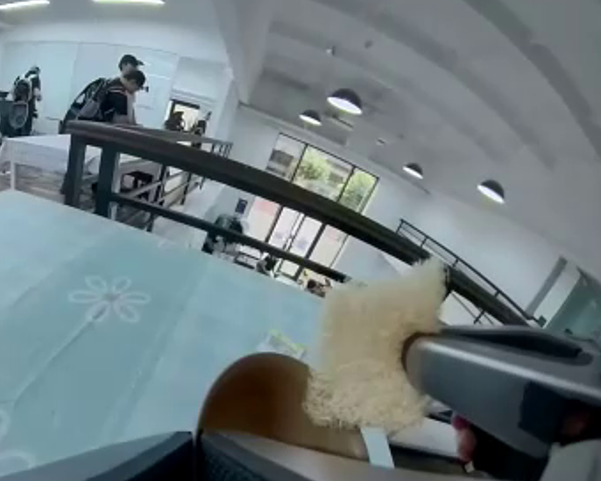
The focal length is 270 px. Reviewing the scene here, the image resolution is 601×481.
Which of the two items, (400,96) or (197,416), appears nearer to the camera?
(197,416)

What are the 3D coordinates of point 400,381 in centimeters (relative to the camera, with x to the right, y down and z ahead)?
(5.7, 7.0, 13.6)

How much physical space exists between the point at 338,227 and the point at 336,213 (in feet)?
0.165

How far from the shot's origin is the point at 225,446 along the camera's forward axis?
0.239 feet

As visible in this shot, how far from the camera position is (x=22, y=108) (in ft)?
8.525

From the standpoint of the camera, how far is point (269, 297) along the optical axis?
69.1 centimetres

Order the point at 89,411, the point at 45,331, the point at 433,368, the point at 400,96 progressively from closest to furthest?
the point at 433,368, the point at 89,411, the point at 45,331, the point at 400,96

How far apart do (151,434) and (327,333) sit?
0.267m

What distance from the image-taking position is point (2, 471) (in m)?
0.082

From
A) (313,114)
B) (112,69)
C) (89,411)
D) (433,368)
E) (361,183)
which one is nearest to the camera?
(433,368)

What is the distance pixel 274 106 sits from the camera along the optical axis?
6.043 m

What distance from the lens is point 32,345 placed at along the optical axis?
221 mm

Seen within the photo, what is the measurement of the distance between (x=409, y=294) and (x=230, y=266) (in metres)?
0.662

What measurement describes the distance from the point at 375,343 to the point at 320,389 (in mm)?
42

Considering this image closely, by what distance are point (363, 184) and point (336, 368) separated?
7.022m

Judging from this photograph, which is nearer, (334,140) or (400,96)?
(400,96)

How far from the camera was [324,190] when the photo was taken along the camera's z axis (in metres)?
6.650

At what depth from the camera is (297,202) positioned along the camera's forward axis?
2.996 ft

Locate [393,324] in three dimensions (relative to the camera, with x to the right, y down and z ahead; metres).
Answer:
(0.048, 0.040, 0.136)

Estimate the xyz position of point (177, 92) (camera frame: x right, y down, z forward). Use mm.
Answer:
(-2047, -2903, 4572)

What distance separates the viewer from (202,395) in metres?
0.324

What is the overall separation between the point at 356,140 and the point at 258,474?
7079mm
